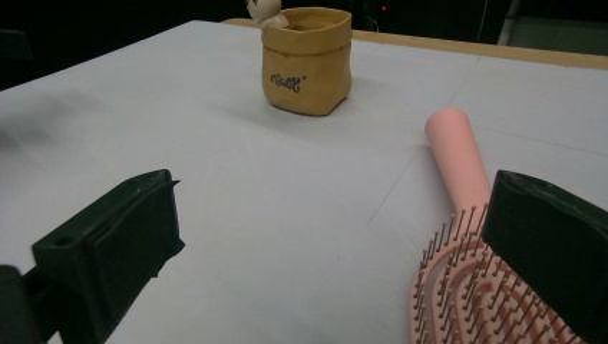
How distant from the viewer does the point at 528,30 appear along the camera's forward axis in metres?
1.351

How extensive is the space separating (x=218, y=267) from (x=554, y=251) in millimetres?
151

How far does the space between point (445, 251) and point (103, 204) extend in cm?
14.0

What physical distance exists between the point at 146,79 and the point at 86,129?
0.385 feet

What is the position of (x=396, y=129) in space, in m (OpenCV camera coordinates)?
(0.077, -0.035, 0.257)

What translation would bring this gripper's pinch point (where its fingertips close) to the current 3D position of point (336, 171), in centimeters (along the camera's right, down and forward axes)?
(1.5, -0.7, 11.3)

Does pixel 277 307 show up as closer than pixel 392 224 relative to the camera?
Yes

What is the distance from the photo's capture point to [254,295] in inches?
6.20

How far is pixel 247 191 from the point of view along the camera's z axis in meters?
0.218

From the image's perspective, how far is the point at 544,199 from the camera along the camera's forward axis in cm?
6.6

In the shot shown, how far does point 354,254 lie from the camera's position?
0.560 feet

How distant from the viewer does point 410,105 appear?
28.5cm

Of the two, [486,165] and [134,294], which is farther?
[486,165]

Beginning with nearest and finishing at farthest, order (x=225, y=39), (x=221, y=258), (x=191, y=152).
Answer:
(x=221, y=258)
(x=191, y=152)
(x=225, y=39)

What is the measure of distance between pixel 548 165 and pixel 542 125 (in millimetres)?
52

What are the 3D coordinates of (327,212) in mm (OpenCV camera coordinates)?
(15, 26, 195)

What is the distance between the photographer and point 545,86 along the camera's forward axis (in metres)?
0.286

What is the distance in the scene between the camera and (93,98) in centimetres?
36.8

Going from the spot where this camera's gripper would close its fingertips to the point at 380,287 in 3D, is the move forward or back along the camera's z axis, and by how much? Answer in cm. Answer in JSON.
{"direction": "forward", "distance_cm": 4.2}

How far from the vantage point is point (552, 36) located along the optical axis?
131.8 cm

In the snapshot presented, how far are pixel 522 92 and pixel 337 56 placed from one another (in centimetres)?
17.5

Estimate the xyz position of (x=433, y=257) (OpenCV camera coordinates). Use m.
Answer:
(0.062, 0.041, 0.148)

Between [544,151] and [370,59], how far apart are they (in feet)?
0.713

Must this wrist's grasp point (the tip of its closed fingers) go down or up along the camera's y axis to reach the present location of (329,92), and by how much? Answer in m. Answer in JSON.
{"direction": "up", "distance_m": 0.075}

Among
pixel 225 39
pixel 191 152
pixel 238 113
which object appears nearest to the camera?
pixel 191 152

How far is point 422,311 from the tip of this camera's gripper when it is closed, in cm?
7.6
